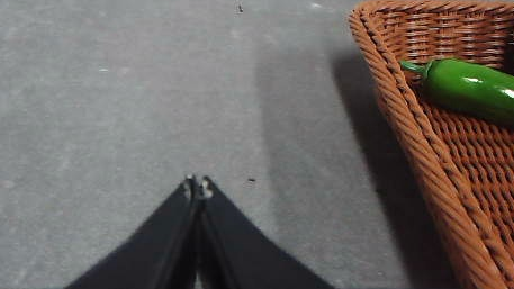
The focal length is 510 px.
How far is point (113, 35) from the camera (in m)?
0.452
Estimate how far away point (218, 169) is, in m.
0.308
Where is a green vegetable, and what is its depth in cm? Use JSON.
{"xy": [487, 93], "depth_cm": 31.2}
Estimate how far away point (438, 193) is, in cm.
21.3
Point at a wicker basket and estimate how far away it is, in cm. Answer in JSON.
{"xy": [414, 125], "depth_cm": 24.4}
